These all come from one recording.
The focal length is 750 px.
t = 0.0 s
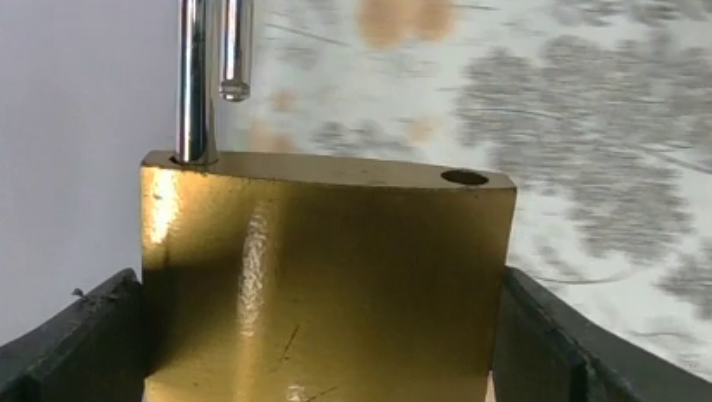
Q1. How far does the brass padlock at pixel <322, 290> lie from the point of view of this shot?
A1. Maybe 13.2 centimeters.

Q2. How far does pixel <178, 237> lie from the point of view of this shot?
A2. Depth: 13.0 centimeters.

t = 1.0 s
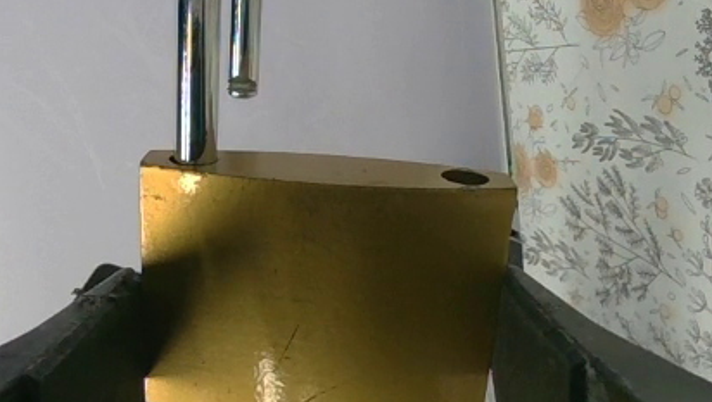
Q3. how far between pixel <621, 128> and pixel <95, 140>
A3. That's roughly 38.4 centimeters.

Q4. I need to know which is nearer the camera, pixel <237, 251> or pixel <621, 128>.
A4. It looks like pixel <237, 251> is nearer.

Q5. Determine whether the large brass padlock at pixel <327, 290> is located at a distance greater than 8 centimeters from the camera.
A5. Yes

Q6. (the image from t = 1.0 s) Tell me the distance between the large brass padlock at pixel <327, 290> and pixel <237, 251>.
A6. It comes to 1.7 centimeters.

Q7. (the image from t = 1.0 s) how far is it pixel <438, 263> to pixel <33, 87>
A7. Close to 50.4 centimeters.

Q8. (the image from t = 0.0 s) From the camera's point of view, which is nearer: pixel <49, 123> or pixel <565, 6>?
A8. It looks like pixel <565, 6> is nearer.

